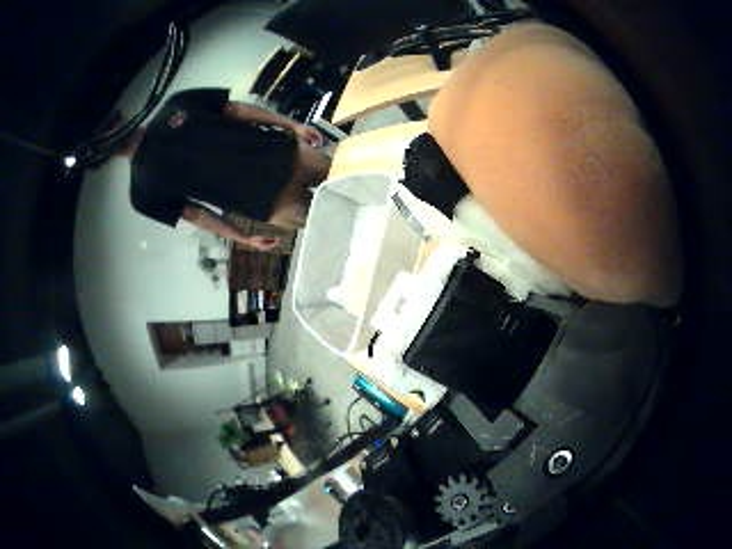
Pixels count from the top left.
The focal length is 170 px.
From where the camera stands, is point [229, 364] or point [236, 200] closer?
point [236, 200]

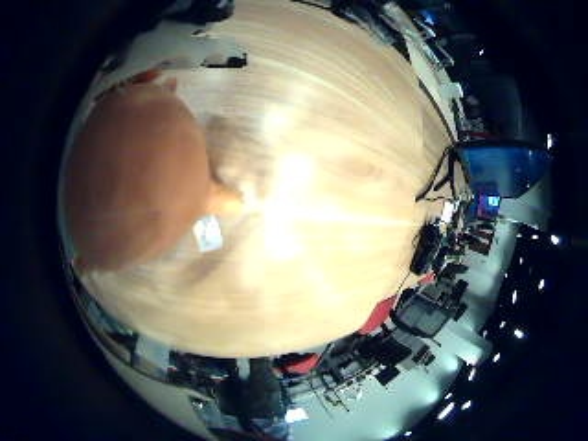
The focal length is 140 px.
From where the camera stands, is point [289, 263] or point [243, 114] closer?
point [243, 114]

